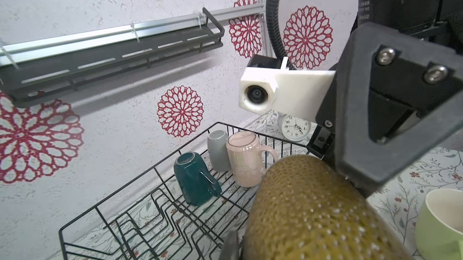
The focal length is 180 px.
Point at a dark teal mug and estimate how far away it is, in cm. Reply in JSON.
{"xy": [199, 186], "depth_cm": 43.6}
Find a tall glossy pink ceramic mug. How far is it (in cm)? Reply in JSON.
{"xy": [245, 148], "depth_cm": 41.6}
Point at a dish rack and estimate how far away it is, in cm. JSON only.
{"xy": [147, 255], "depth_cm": 39.9}
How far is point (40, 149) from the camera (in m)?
0.410
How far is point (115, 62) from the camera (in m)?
0.391
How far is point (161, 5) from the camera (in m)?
0.500
